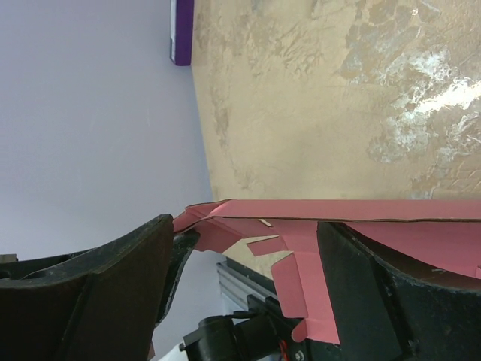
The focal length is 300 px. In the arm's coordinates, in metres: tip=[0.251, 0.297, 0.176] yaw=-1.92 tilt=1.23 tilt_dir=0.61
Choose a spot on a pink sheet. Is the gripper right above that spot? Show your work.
Pink sheet: at (425, 229)
Where the gripper would land: (285, 213)
Offset right in the picture ~ 0.020 m
Offset up in the picture ~ -0.017 m
Picture right, in the arm's axes = (cos(yaw), sin(yaw)) = (cos(-1.92), sin(-1.92)) = (-0.342, -0.940)
Picture up, in the arm's axes = (-sin(yaw), cos(yaw)) = (0.940, -0.342)
Move = offset right * picture right + offset up * picture up = 0.020 * (-0.342, -0.940) + (-0.017) * (0.940, -0.342) = (-0.023, -0.013) m
Target = tip + move = (0.251, 0.297) + (-0.023, -0.013) = (0.228, 0.284) m
Distance to move = sqrt((-0.023)**2 + (-0.013)**2) = 0.026 m
Lined up (within 0.02 m)? 0.026 >= 0.02, so no
